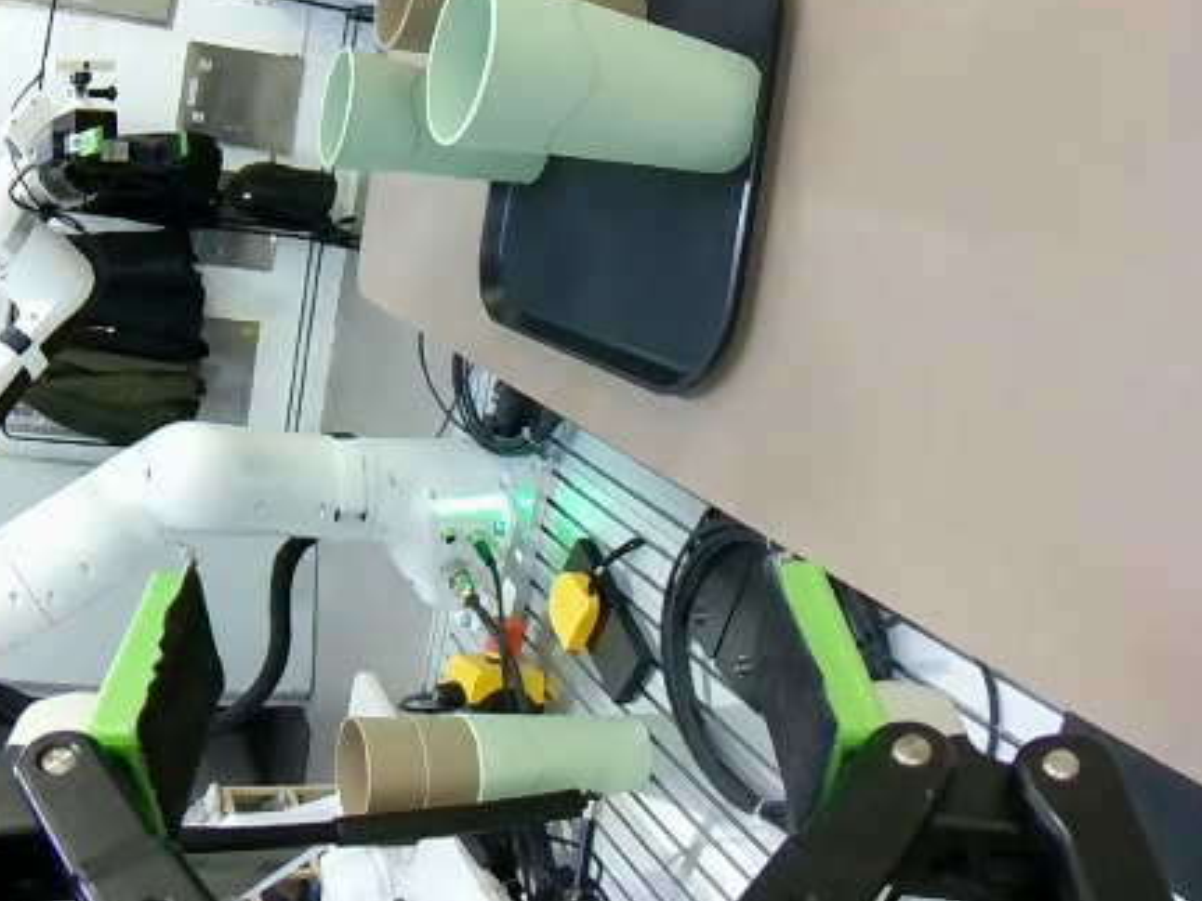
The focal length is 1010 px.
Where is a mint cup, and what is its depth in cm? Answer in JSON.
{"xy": [539, 73], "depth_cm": 43.9}
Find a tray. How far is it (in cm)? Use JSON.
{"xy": [617, 263], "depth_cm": 62.7}
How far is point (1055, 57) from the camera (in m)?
0.33
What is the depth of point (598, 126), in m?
0.47
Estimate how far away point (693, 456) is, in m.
0.53
